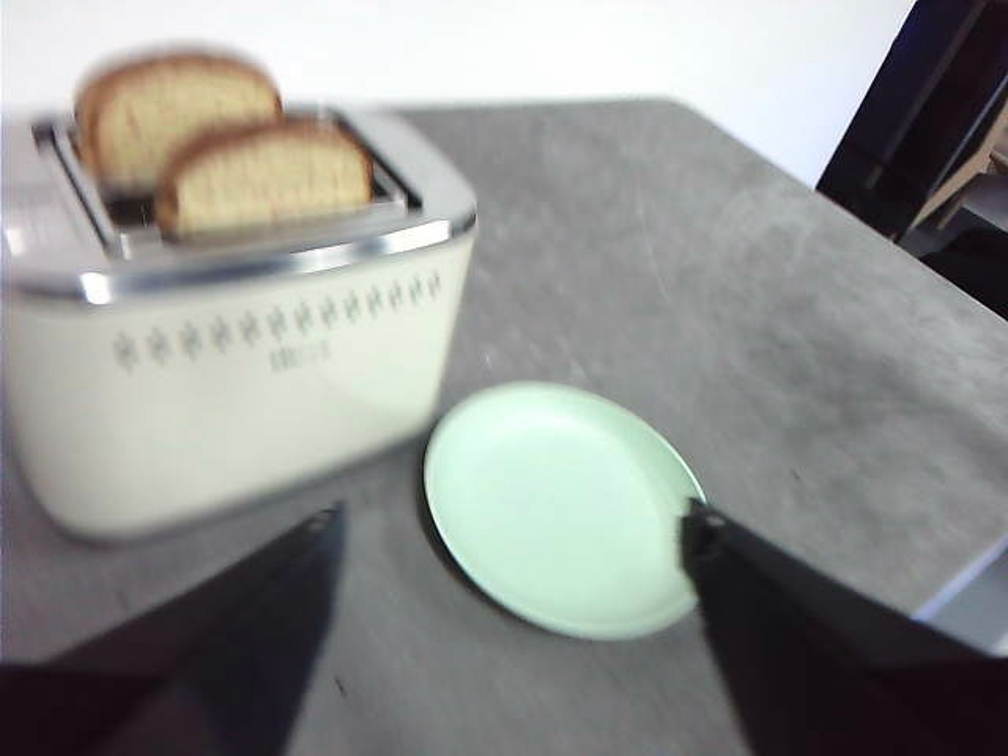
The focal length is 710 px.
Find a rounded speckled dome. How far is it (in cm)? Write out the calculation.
Position in the image: (175, 103)
Opposite edges: (81, 157), (244, 58)
Size in pixels = √((244 - 81)² + (157 - 58)²) = 191 px
Real size ≈ 9.5 cm
Depth = focal length × real size / size in pixels = 710 × 9.5 / 191 = 35.3 cm
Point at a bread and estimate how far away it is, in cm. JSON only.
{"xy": [270, 175], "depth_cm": 33.6}
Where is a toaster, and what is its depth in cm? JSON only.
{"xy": [238, 363], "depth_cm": 35.8}
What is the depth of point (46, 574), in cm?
39.1
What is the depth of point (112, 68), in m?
0.349
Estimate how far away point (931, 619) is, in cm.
50.8
